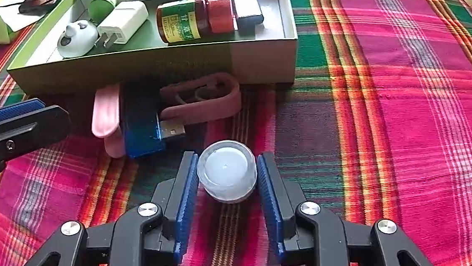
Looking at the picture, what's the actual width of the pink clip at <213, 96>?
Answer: approximately 0.025m
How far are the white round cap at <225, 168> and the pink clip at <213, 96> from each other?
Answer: approximately 0.048m
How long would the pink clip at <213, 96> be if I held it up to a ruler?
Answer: approximately 0.040m
